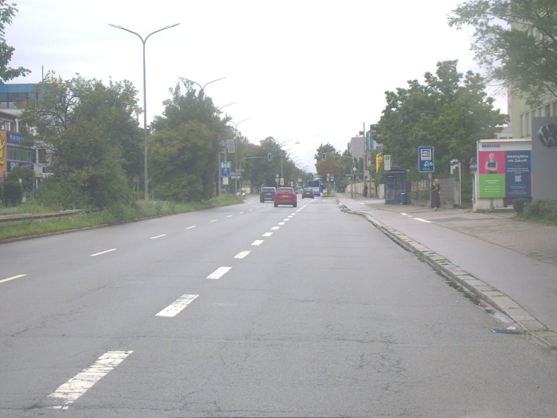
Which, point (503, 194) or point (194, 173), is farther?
point (194, 173)

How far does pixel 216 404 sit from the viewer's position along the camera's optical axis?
8.41m

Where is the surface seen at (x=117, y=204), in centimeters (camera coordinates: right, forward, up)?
(-654, 4842, 17)

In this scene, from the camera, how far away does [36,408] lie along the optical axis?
8272 mm

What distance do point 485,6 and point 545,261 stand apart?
62.2 ft

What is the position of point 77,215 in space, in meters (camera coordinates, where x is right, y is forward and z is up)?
(-7.09, 41.96, -0.22)

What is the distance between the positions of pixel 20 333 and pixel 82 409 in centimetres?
418

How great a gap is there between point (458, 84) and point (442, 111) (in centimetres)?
197

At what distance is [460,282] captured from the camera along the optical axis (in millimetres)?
20446

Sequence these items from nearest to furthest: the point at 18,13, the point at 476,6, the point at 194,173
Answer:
the point at 18,13, the point at 476,6, the point at 194,173

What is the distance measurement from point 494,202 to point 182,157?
28774mm

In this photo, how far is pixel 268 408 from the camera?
8.39 meters

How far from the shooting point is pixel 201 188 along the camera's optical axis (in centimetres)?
7884

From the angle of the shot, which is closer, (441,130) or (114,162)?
(114,162)

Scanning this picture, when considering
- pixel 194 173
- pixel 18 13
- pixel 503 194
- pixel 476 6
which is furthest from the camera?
pixel 194 173

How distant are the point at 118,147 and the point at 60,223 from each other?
10195mm

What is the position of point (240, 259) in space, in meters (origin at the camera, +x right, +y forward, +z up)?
(-0.82, 25.81, -1.08)

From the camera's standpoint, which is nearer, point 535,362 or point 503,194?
point 535,362

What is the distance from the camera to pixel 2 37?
89.7 feet

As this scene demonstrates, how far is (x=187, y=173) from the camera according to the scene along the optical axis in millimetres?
79813

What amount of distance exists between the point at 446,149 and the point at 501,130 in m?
7.08

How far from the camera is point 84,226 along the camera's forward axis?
4012 centimetres

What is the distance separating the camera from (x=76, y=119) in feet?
155
